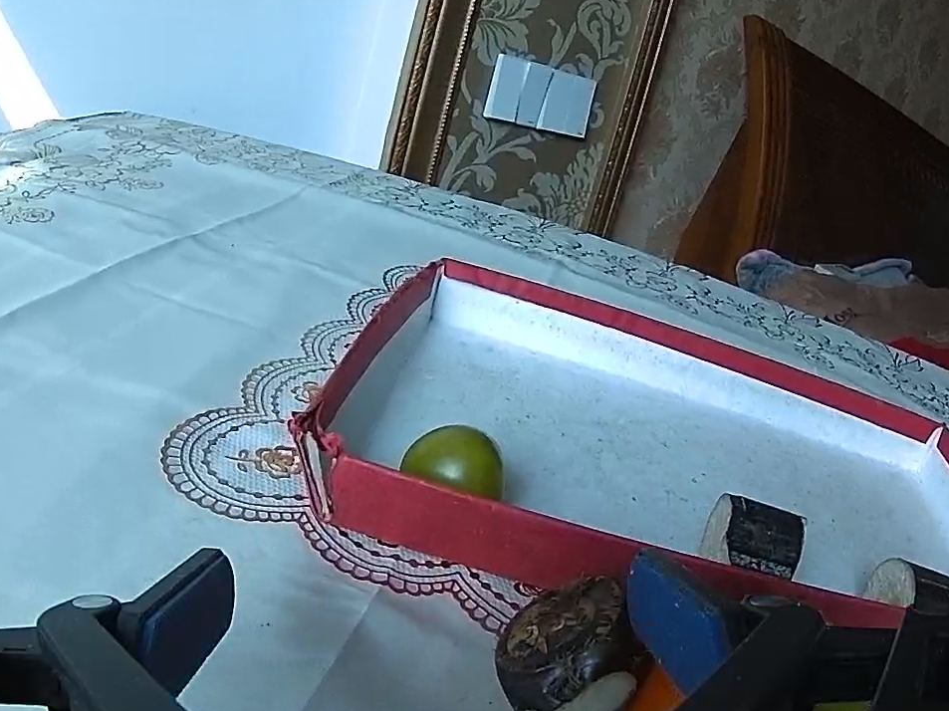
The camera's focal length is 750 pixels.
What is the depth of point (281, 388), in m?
0.30
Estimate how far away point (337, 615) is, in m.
0.20
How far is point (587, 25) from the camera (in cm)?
95.7
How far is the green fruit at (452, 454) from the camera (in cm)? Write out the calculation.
Physical span ≈ 3.1 cm
Edges: (413, 442), (504, 471)
Span in pixels = √((504 - 413)² + (471 - 442)²) = 96 px
Depth = focal length · physical span / span in pixels = 750 · 3.1 / 96 = 24.2 cm
